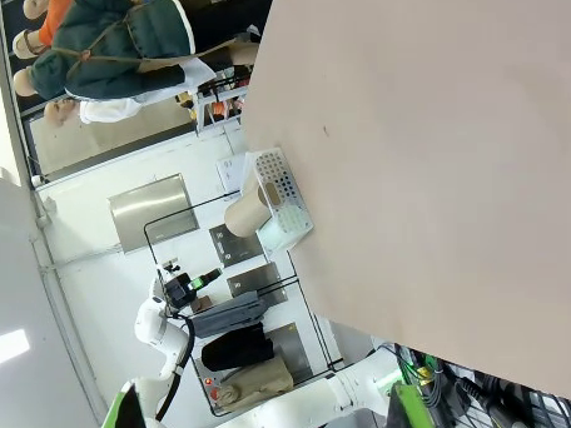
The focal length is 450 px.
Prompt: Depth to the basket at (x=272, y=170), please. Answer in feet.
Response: 3

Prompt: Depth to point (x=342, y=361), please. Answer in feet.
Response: 14

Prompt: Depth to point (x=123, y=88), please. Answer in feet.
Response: 6

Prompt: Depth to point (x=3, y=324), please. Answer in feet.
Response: 9

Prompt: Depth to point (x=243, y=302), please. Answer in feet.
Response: 13

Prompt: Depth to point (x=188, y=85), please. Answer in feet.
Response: 8

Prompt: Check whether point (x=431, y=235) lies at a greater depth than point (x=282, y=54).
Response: No.

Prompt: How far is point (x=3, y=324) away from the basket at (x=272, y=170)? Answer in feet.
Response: 9

